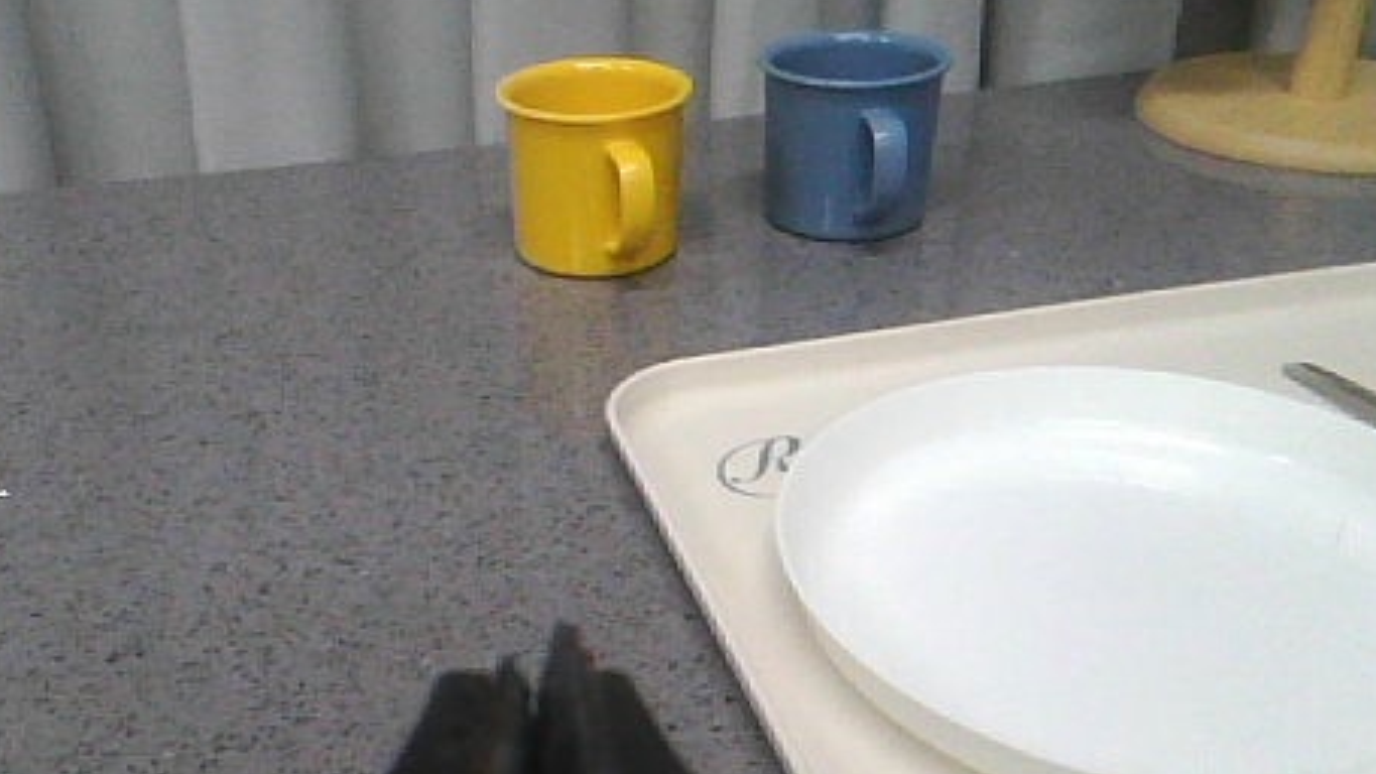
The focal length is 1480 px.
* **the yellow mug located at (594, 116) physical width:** 66 millimetres
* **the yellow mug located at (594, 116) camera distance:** 550 millimetres
